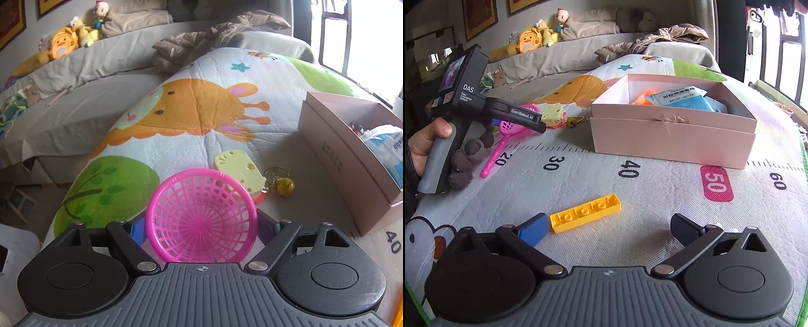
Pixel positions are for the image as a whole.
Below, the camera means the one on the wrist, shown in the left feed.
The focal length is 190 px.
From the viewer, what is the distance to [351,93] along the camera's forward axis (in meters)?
0.332

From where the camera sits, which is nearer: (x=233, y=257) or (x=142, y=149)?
(x=233, y=257)

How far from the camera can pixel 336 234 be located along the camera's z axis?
0.237 feet

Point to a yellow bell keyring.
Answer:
[285,187]

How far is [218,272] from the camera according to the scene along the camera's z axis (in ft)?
0.194

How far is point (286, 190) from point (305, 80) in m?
0.345

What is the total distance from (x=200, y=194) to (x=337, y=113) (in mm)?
276

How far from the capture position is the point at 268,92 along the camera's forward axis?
35.6 centimetres

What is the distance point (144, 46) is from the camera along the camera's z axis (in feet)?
3.188

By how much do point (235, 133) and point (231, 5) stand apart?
3.983 ft

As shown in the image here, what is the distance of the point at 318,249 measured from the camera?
0.205 feet

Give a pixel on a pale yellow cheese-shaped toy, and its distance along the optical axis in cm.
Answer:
[239, 168], 18.1 cm

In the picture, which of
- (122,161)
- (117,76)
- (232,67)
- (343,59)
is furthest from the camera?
(343,59)

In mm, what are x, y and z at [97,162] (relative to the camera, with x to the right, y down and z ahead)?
(-153, -5, 247)

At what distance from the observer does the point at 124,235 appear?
0.080 metres

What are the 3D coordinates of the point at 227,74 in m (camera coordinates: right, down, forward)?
(0.057, -0.203, 0.385)

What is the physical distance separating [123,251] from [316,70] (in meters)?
0.562

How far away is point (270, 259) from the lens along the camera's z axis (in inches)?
2.57

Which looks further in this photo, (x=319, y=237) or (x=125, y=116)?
(x=125, y=116)

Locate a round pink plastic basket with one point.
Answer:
(202, 216)
